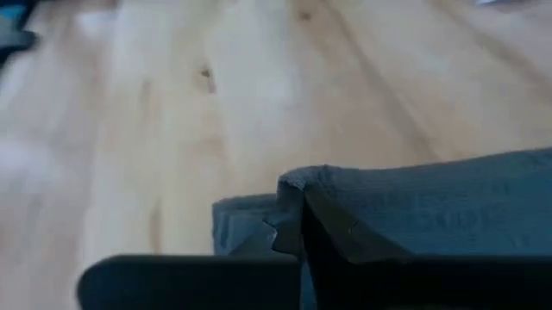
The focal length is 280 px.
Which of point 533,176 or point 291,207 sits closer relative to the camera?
point 291,207

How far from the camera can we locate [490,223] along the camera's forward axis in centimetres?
14.5

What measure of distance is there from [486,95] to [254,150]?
0.567ft

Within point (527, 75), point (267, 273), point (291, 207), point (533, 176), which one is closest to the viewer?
point (267, 273)

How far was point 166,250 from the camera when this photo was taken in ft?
0.496

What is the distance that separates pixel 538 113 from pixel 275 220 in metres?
0.217

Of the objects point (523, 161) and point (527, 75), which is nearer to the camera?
point (523, 161)

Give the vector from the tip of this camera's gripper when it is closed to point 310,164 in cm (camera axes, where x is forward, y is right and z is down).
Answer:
(6.8, 1.2, -1.3)

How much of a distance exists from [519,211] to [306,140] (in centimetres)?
12.3

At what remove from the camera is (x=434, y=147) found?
0.178 metres

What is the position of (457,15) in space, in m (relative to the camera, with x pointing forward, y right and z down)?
(0.264, 0.174, -0.134)

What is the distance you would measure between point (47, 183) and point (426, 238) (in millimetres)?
234

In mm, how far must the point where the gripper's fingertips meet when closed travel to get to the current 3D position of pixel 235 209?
61

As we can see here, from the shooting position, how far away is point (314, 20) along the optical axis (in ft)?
0.913

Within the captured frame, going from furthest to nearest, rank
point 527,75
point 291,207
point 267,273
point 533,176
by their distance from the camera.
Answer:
point 527,75 → point 533,176 → point 291,207 → point 267,273

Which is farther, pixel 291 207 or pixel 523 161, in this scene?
pixel 523 161

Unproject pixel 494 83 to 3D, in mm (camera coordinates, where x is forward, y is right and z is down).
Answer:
(208, 164, -54)

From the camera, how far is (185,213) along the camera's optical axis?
0.163 m

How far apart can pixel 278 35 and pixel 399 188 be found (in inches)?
7.32

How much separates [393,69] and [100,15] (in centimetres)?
32.6

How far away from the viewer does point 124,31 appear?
0.965ft

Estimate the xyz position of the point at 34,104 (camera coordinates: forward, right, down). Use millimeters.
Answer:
(233, -203, -43)

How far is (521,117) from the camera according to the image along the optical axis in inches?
7.38

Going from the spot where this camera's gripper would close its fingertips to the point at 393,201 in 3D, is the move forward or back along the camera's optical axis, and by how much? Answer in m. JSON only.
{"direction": "forward", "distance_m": 0.042}

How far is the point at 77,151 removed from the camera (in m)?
0.199

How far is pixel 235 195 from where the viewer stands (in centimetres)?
16.8

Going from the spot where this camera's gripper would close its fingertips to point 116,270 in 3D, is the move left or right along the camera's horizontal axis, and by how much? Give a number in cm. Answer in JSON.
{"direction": "left", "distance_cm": 3.0}
